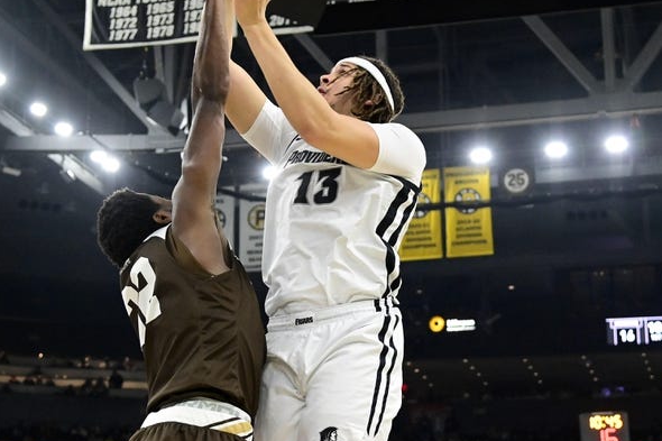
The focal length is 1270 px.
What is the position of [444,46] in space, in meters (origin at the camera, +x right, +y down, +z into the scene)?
(2.26, -3.44, 25.08)

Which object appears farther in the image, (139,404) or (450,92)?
(139,404)

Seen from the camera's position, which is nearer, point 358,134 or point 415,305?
point 358,134

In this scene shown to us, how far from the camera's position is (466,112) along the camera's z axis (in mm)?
19084

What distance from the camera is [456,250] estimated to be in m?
21.8

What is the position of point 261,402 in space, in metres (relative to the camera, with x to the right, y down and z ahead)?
(-0.24, 0.62, 4.33)

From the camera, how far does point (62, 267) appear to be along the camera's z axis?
34564 mm

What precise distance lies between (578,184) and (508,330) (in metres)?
6.29

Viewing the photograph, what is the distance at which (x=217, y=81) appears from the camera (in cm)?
426

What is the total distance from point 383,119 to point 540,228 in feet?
93.5

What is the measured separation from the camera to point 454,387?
127ft

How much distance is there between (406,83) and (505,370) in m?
11.3

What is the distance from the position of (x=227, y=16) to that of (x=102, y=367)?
35.6m

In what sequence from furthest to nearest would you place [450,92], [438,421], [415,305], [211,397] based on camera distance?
[438,421] → [415,305] → [450,92] → [211,397]

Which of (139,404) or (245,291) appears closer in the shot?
(245,291)

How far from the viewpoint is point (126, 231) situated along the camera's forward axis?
454 centimetres

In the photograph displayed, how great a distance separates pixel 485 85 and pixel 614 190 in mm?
4852

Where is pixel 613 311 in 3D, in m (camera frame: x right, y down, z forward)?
(6.98, 2.25, 31.35)

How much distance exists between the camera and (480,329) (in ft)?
106

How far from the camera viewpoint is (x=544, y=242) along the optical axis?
107 ft

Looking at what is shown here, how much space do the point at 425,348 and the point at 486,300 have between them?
2185 millimetres

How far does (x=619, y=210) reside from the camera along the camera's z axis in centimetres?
3055

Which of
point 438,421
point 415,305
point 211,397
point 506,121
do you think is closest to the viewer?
point 211,397
